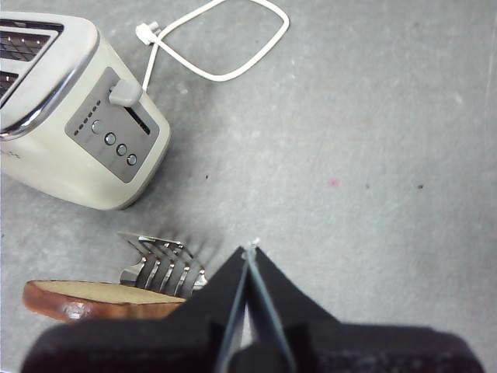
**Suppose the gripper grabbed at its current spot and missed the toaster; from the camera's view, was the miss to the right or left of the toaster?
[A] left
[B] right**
B

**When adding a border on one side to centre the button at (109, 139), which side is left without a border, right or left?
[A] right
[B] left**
A

